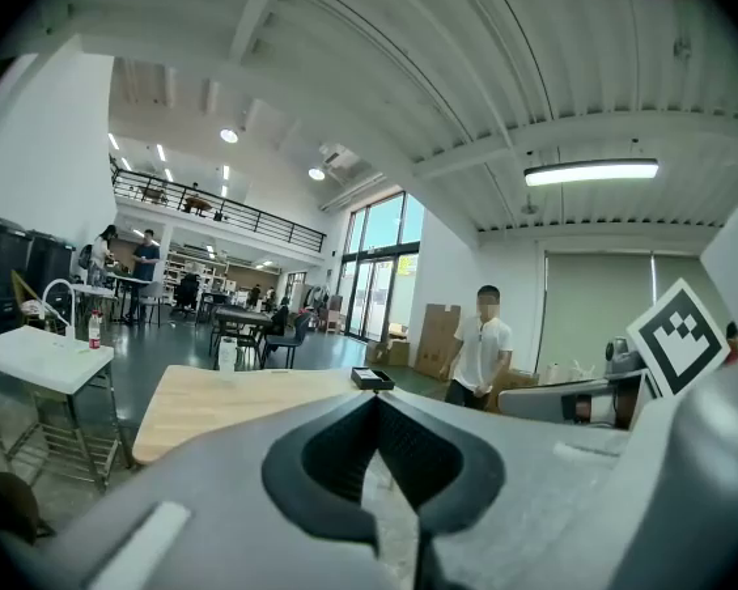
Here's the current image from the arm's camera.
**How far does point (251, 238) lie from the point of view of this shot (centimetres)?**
Looking through the camera, point (251, 238) is about 542.0 cm away.

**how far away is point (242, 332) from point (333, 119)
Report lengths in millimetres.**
The distance of point (333, 119) from point (242, 332) is about 2731 mm.

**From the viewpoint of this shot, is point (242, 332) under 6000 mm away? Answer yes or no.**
yes

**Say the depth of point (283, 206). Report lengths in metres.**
In this image, the depth of point (283, 206) is roughly 6.097 m.

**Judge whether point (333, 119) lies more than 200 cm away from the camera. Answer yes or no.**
no

